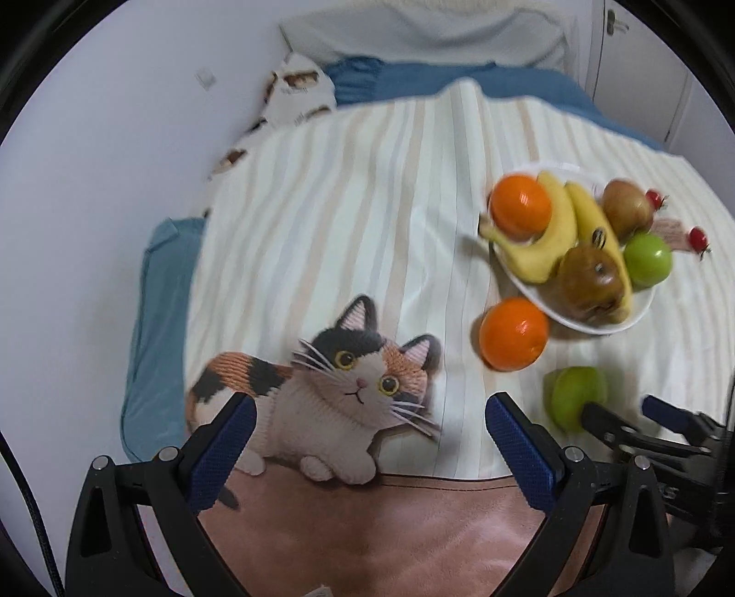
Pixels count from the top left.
- Give the depth of the loose orange seen at (514, 332) relative to the camera. No need to be exact. Write numbers in words.
- Twenty centimetres.
- How far away from the viewer does the plate seen at (592, 321) sit? No need to be exact. Write numbers in words.
- Eighteen centimetres.
- am i right that point (143, 200) is further from camera than the bear-print pillow seen at (299, 92)
- No.
- Could you figure out which of point (286, 504) and point (147, 355) is farther away?
- Point (147, 355).
- Between the bear-print pillow seen at (299, 92) and point (286, 504), what's the distance? No need to be exact. Write numbers in words.
- One hundred twenty-seven centimetres.
